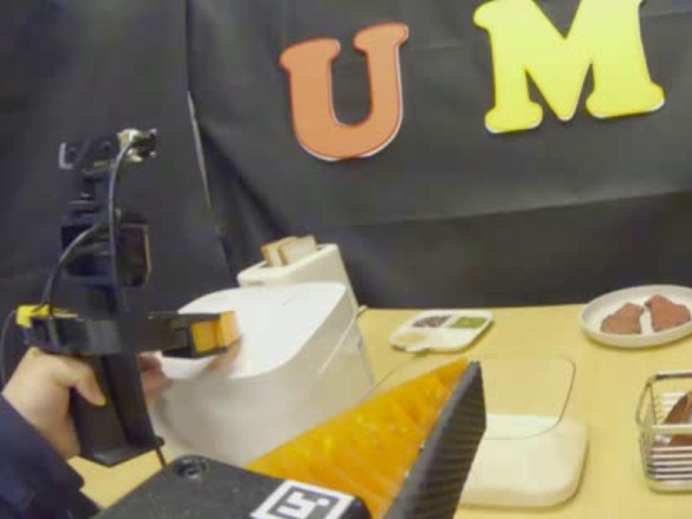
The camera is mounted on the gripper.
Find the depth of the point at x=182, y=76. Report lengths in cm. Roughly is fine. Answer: 121 cm
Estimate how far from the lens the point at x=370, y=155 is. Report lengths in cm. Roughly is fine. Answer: 110 cm
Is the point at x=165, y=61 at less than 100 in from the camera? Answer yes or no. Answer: yes
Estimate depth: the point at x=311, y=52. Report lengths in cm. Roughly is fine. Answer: 110 cm
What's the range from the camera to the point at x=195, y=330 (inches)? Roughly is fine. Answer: 18 in
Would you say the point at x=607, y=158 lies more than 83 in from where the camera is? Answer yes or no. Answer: no
